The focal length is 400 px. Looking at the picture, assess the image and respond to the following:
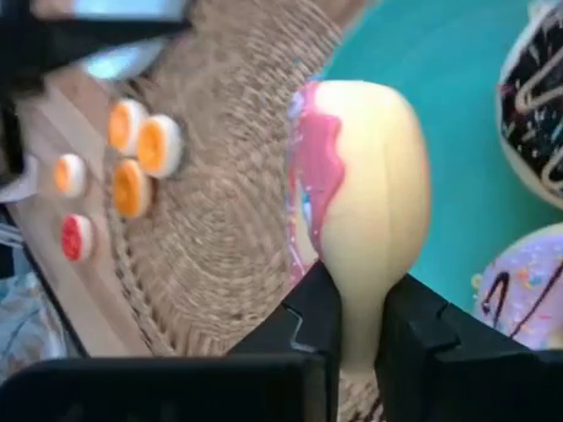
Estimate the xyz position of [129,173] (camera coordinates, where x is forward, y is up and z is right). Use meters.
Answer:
(0.342, 0.031, -0.124)

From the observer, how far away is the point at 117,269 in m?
0.414

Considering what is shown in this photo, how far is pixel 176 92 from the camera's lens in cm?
33.3

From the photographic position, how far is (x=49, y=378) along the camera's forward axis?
36 millimetres

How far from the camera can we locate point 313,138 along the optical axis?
3.18 inches

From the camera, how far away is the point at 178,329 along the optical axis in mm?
340

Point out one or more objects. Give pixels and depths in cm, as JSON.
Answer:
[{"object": "pink-frosted donut", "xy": [353, 198], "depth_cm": 7.5}]

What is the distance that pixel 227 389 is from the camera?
0.117 ft

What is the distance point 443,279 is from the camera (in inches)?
7.04

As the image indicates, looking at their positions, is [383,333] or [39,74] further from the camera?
[39,74]

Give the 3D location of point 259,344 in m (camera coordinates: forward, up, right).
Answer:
(0.062, -0.020, -0.003)

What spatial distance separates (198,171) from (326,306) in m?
0.256

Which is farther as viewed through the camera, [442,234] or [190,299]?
[190,299]

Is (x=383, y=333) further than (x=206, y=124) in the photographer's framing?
No

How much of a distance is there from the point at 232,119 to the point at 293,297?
226mm

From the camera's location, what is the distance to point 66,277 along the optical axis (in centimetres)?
50.6

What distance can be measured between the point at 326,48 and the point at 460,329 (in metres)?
0.201

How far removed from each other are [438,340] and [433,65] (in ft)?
0.469
